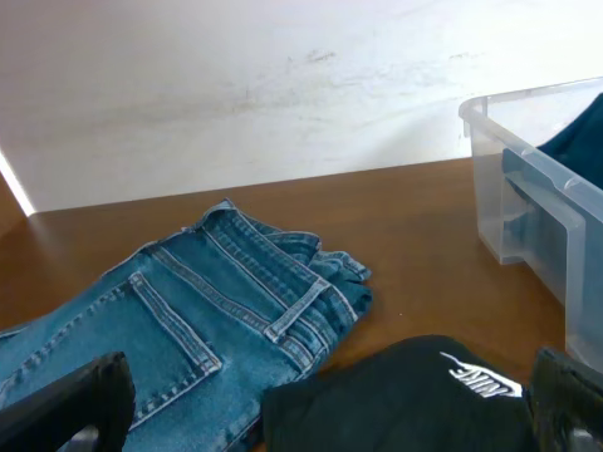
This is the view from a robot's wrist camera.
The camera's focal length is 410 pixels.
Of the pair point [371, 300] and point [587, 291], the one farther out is point [371, 300].
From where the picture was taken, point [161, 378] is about 0.278 meters away.
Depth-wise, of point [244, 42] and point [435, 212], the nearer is point [435, 212].
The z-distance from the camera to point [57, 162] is 0.678 meters.
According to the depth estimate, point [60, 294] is 0.481 meters from the camera.
